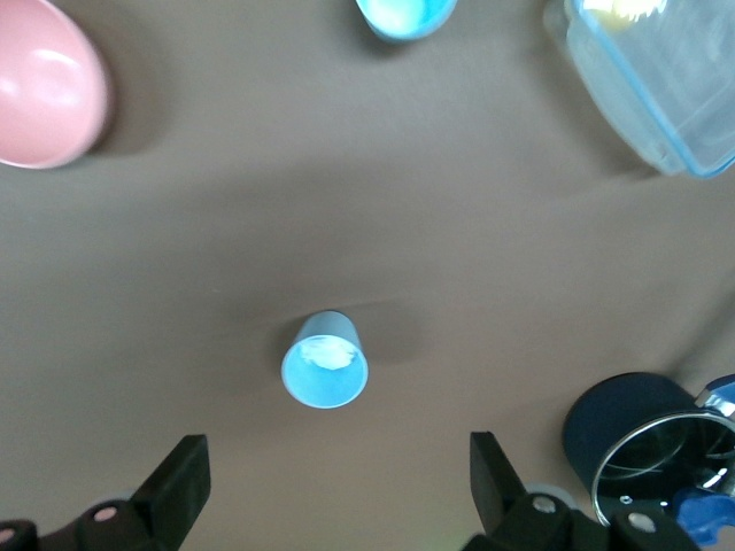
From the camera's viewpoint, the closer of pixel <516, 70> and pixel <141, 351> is pixel <516, 70>.
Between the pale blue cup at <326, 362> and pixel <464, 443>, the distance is 207 mm.
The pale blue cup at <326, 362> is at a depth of 466 mm.
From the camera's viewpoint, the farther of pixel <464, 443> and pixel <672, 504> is pixel <464, 443>.
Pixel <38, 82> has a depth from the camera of 387 mm.
